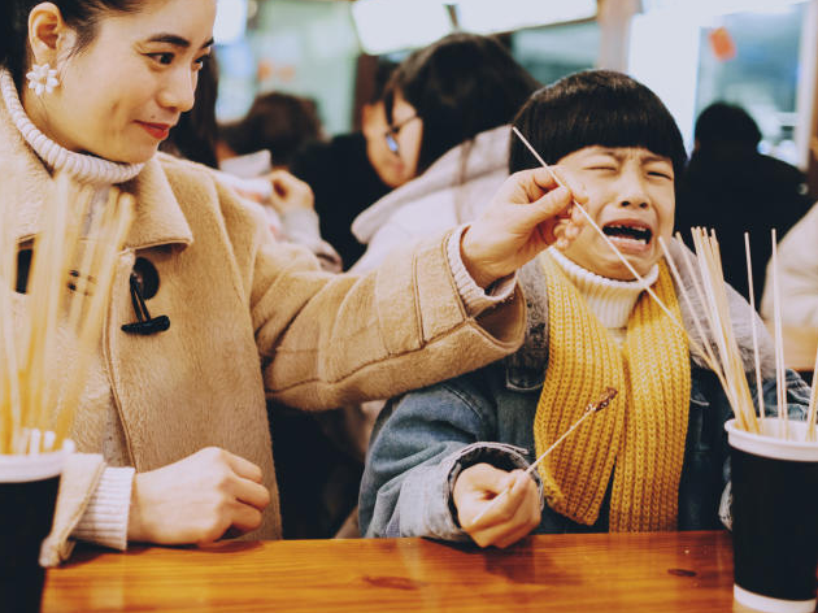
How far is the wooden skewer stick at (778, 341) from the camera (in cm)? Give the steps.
Endpoints: (771, 230), (783, 429)
Actual size: about 17.3 cm
Size in pixels = sqrt((783 - 771)^2 + (429 - 230)^2) = 199 px
Focal length: about 1070 px
Depth = focal length * actual size / size in pixels = 1070 * 17.3 / 199 = 93.0 cm
